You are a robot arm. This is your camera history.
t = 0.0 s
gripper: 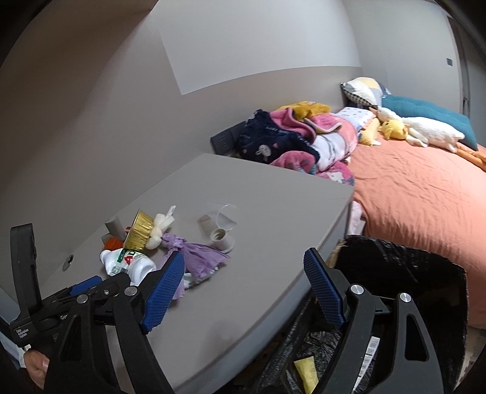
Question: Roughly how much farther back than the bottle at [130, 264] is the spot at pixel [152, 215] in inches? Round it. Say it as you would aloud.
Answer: Six inches

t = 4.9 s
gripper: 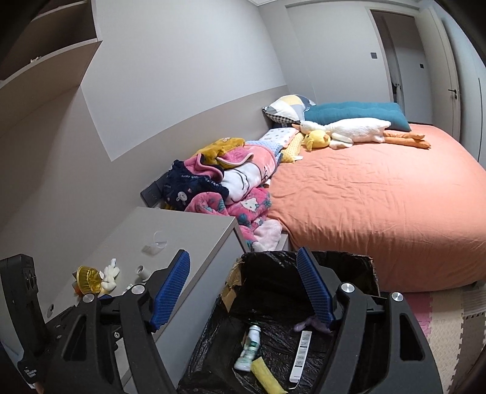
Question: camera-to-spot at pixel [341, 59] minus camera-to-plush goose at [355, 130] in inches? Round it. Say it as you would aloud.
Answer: Twenty-three inches

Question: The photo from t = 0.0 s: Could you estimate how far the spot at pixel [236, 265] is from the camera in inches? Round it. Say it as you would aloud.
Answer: Nine inches

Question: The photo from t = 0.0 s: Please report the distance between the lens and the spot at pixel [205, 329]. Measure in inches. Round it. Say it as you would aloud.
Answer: Seven inches

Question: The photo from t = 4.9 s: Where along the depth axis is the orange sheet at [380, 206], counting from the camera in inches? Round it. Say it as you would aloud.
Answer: Twenty-six inches

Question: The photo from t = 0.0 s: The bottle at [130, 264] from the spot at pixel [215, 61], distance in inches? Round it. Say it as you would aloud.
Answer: Twenty-six inches

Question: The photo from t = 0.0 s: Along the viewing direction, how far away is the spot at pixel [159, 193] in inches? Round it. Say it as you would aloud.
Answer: Nineteen inches

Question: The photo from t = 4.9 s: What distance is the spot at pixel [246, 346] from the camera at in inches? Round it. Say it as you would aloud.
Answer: Fifteen inches

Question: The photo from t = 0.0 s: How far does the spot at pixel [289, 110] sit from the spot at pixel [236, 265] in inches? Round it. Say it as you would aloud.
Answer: Twenty-one inches

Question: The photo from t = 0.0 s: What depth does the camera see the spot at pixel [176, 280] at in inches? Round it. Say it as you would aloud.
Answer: Four inches

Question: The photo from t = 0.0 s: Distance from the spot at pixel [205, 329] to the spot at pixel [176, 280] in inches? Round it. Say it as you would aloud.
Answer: Five inches

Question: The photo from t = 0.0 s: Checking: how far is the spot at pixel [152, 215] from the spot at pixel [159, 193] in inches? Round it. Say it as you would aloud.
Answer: Four inches

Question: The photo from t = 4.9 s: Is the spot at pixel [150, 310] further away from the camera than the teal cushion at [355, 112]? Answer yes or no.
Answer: No

